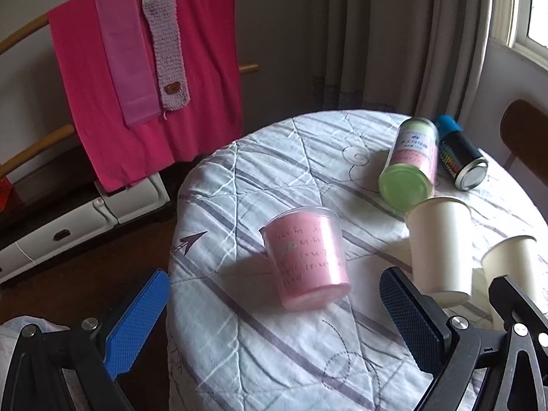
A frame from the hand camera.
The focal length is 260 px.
If a pointer landed on the green-lidded jar when it was meant for the pink translucent cup, which direction would correct it, right or left?
(A) right
(B) left
B
If a sheet were pulled sideways across the picture so it covered the pink translucent cup before the green-lidded jar, which side would it come from, right or left?
(A) left
(B) right
A
Scanning the photo bottom row first and moving up, which gets encountered later, the pink translucent cup or the green-lidded jar?
(A) the green-lidded jar
(B) the pink translucent cup
A
With a dark bar growing down from the image's top, would the pink translucent cup stay uncovered longer than the green-lidded jar?
(A) yes
(B) no
A
